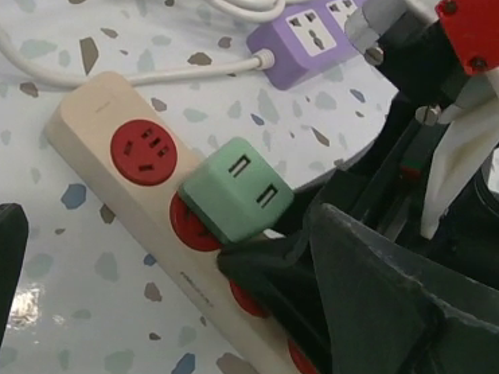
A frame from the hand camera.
**Question:** Suppose you tipped the photo onto its side so its top edge faced right. Which of the purple power strip seen at (308, 41) or the green plug seen at (236, 193) would sit nearer the left edge?
**Answer:** The green plug

**Question:** Would turning the camera to the right make the beige power strip seen at (84, 125) drift toward the edge of the frame?
**Answer:** Yes

**Question:** Two claims: the beige power strip seen at (84, 125) is to the left of the green plug seen at (236, 193), or the beige power strip seen at (84, 125) is to the right of the green plug seen at (236, 193), from the camera's view. Which direction appears in the true claim: right or left?
**Answer:** Left

**Question:** If a background remover erased everything farther away than the nearer of the green plug seen at (236, 193) and the purple power strip seen at (308, 41), would the green plug seen at (236, 193) survive?
**Answer:** Yes

**Question:** Of the purple power strip seen at (308, 41) and the green plug seen at (236, 193), is the purple power strip seen at (308, 41) the one that isn't nearer the camera?
**Answer:** Yes

